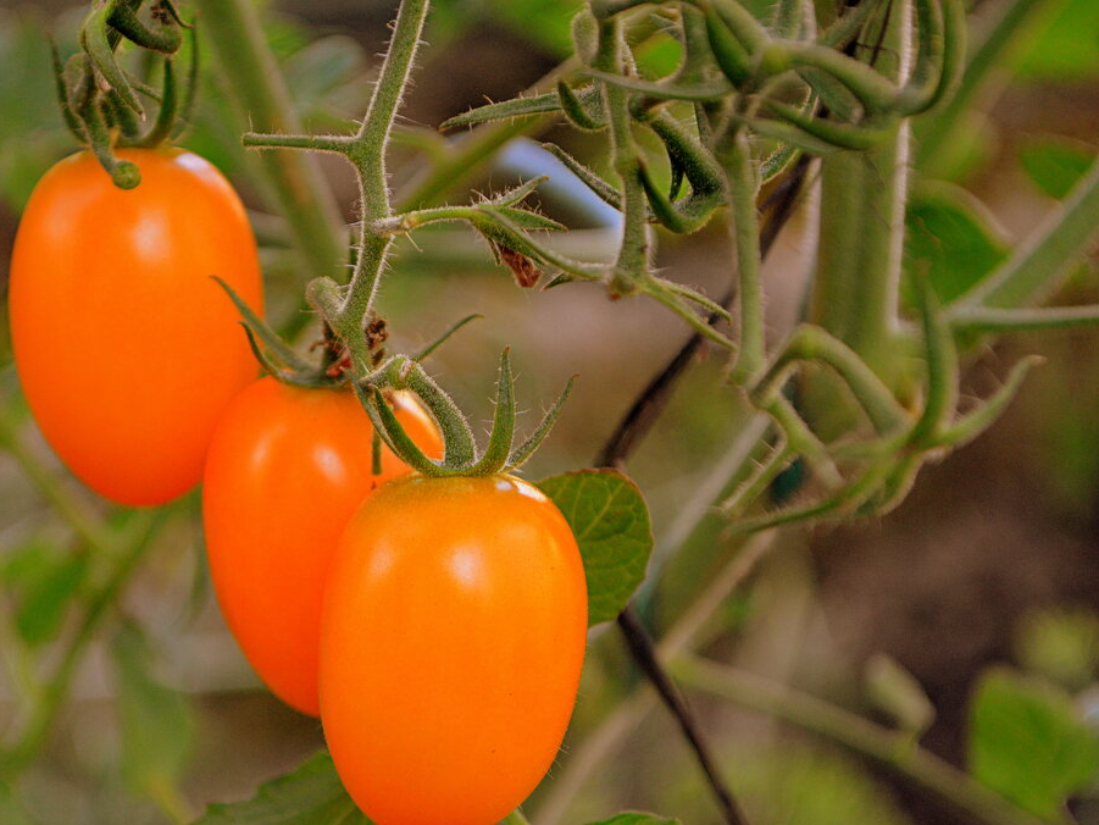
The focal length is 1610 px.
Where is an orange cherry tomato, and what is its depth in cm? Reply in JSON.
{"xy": [449, 651], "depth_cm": 16.4}
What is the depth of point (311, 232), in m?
0.258
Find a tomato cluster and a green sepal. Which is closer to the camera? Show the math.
Tomato cluster: at (299, 503), depth ~ 18.6 cm
Green sepal: at (499, 425), depth ~ 16.4 cm
Comparison: 16.4 < 18.6
Closer: green sepal
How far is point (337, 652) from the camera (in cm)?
16.9
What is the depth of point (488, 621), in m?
0.164
